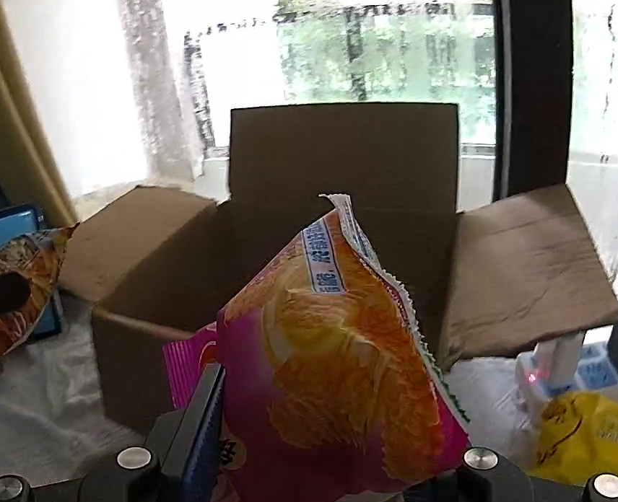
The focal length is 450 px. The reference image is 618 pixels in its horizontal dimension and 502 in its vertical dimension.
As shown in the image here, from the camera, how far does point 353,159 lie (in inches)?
18.29

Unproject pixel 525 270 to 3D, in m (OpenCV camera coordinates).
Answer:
(0.154, 0.014, 0.288)

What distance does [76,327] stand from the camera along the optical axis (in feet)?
1.702

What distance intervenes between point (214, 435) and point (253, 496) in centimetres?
2.3

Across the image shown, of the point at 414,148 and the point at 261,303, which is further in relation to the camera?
the point at 414,148

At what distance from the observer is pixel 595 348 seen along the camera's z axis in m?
0.365

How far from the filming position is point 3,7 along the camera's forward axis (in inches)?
14.36

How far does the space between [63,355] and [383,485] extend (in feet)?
1.666

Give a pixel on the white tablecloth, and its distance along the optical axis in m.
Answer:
(9,436), 0.362 m

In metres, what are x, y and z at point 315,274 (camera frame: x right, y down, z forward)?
(0.002, 0.006, 0.112)

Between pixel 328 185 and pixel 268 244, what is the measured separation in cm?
10.4

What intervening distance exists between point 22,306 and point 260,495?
0.527ft

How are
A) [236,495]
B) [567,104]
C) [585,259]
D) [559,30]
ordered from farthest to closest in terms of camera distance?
[567,104] → [559,30] → [585,259] → [236,495]

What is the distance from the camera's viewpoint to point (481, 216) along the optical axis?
0.397 meters

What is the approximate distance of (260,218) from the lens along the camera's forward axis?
0.518 metres

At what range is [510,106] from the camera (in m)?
0.386

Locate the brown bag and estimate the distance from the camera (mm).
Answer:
(42, 276), 207 mm

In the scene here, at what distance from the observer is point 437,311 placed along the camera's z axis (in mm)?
477

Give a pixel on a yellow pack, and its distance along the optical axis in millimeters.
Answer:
(608,436), 239 millimeters

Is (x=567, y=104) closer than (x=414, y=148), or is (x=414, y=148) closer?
(x=567, y=104)
